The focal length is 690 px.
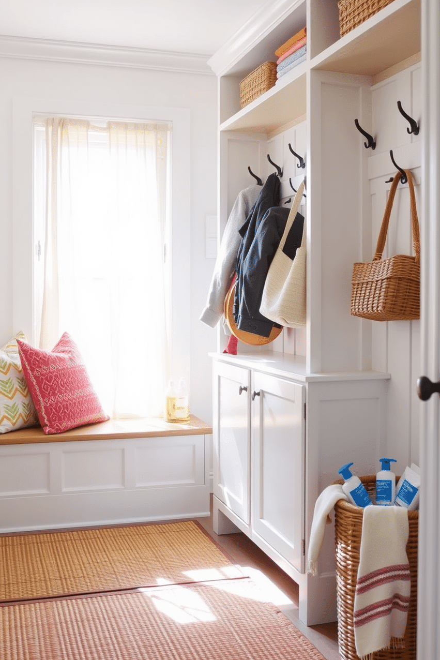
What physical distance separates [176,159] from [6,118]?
3.16 feet

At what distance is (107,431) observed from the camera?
3.55m

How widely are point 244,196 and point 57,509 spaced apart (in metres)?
1.82

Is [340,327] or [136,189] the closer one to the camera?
[340,327]

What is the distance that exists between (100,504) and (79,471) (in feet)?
0.67

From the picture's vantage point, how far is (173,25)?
138 inches

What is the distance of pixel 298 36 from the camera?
2703 mm

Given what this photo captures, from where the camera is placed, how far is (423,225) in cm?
162

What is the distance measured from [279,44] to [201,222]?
1234mm

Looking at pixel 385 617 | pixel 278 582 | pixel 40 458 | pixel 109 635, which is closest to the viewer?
pixel 385 617

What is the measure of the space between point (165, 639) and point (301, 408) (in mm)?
914

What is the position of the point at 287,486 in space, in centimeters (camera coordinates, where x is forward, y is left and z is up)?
(258, -25, -59)

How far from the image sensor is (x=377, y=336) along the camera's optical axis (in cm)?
258

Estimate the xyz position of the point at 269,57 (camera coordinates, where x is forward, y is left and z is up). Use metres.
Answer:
(3.28, -0.23, 1.28)

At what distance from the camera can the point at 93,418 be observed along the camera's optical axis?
3669 mm

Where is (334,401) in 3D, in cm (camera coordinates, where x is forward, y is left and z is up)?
(244, -40, -25)

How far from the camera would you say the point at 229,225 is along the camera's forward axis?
328 cm

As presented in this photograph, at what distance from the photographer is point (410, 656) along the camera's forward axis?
6.59 ft

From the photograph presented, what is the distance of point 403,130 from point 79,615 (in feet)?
6.81

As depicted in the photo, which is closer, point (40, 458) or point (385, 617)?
point (385, 617)

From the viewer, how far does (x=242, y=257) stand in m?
3.06

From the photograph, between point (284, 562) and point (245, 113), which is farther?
point (245, 113)

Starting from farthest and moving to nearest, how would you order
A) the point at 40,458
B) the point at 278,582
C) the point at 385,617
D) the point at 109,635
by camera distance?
1. the point at 40,458
2. the point at 278,582
3. the point at 109,635
4. the point at 385,617
